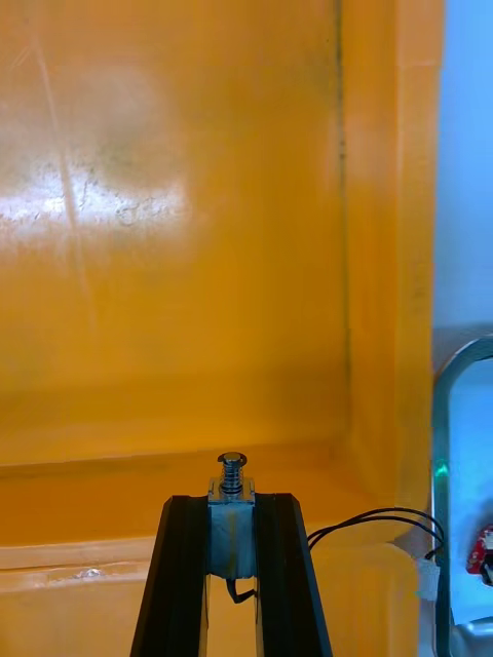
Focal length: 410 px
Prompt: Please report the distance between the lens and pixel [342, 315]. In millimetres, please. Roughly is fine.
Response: 240 millimetres

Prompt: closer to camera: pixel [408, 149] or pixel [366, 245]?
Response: pixel [408, 149]

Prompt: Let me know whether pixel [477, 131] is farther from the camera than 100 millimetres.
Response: yes

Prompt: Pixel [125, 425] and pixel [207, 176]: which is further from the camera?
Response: pixel [125, 425]

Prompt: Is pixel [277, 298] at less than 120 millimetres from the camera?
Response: no

